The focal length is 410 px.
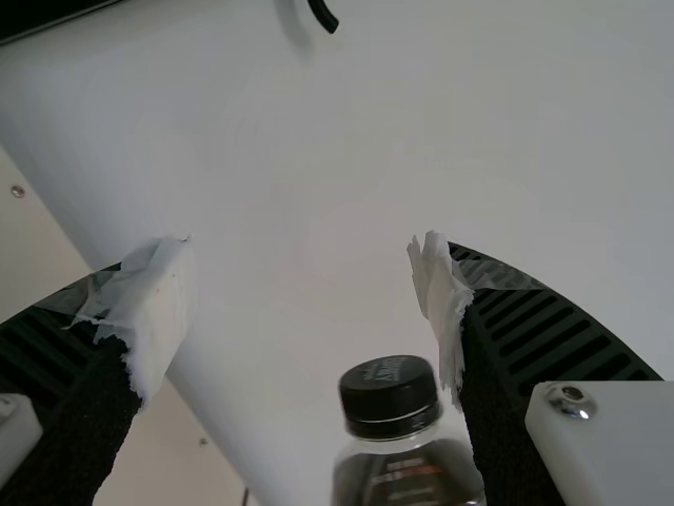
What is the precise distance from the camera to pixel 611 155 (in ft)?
1.653

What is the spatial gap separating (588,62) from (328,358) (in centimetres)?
51.7

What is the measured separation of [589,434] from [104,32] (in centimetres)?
52.2

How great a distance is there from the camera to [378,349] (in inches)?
25.23

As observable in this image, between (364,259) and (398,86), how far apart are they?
0.739 feet

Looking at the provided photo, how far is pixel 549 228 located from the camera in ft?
1.795

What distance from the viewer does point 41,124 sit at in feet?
1.519

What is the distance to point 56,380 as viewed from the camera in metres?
0.077

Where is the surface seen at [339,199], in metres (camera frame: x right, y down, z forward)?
(0.003, -0.060, 0.529)

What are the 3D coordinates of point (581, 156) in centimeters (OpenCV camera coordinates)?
(30.3, -11.1, 50.5)

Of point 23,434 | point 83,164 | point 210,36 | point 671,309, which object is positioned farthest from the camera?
point 671,309

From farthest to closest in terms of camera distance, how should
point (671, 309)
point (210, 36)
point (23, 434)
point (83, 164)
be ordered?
point (671, 309), point (83, 164), point (210, 36), point (23, 434)

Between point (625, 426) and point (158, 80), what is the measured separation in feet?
1.647

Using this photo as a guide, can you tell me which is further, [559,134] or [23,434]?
[559,134]

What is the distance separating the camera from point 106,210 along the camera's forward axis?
515mm

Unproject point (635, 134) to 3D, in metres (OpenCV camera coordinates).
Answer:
(0.362, -0.136, 0.493)

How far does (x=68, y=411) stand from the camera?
2.87 inches

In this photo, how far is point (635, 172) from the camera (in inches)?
20.19

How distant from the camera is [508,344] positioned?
0.084 meters

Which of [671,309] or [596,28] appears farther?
[671,309]

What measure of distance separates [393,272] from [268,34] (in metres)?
0.334

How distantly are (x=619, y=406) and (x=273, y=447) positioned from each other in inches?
30.25

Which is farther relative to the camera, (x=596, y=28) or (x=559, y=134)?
(x=559, y=134)
